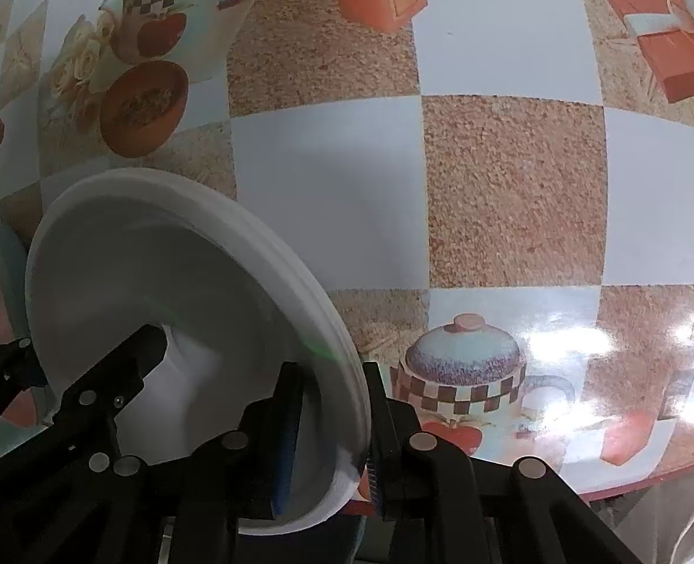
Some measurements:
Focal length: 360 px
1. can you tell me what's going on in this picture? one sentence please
black robotic gripper fingers are at the rim of a white bowl, over a tan and white checkered surface printed with kitchen-themed pictures.
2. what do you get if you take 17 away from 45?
45 minus 17 is 28.
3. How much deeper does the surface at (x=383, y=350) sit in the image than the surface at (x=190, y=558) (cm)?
approx. 8.9 centimeters
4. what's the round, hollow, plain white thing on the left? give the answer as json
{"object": "bowl"}
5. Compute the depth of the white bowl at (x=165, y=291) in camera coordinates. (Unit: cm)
approx. 13.0 centimeters
